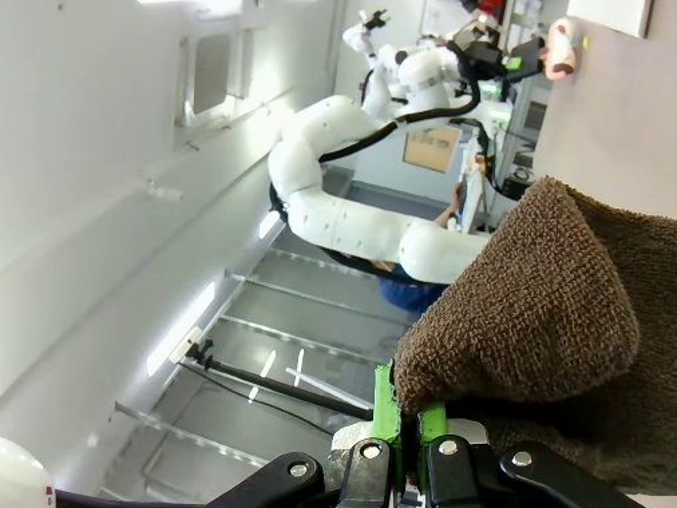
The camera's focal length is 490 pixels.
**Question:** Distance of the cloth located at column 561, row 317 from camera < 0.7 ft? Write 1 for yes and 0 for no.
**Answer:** 1

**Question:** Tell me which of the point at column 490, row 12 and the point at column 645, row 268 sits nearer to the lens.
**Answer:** the point at column 645, row 268

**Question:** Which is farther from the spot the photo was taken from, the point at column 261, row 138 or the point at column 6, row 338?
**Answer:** the point at column 261, row 138

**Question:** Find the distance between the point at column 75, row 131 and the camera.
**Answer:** roughly 6.1 ft

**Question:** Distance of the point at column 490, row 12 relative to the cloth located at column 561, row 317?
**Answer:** roughly 7.7 ft

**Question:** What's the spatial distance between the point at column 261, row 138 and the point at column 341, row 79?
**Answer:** roughly 6.1 ft

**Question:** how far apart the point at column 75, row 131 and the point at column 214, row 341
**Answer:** roughly 7.5 ft

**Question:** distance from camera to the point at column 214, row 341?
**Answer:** roughly 12.4 ft

